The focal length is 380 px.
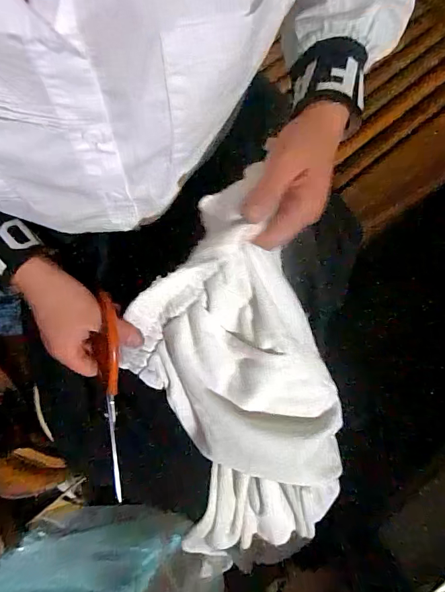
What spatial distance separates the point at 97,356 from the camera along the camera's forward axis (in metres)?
0.38

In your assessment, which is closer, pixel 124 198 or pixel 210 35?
pixel 210 35

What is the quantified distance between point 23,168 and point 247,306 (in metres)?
0.21

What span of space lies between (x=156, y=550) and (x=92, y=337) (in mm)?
501

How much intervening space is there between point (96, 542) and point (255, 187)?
26.23 inches

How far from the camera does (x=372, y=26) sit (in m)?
0.31

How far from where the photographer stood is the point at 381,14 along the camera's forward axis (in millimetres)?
309

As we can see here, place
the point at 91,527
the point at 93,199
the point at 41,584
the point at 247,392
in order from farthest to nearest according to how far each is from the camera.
the point at 91,527, the point at 41,584, the point at 247,392, the point at 93,199

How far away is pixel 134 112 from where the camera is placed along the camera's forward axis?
25.0 centimetres

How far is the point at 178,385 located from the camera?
39.0cm

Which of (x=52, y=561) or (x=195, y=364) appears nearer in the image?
(x=195, y=364)

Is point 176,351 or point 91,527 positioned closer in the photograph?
point 176,351

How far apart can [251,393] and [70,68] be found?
0.29 meters

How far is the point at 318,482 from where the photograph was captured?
0.37 m

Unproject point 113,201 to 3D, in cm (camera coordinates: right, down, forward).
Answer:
(-9.6, -8.3, 33.4)

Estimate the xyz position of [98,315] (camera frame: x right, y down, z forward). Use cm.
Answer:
(-12.1, 1.9, 36.9)

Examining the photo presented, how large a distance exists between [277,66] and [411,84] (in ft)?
1.44

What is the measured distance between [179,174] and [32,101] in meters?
0.15

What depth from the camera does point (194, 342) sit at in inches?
14.38

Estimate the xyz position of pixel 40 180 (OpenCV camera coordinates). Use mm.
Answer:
(-134, -85, 279)

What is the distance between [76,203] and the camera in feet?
1.06

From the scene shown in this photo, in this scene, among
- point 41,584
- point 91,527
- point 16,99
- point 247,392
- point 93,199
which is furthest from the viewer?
point 91,527

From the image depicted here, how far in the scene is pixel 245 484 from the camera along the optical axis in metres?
0.42
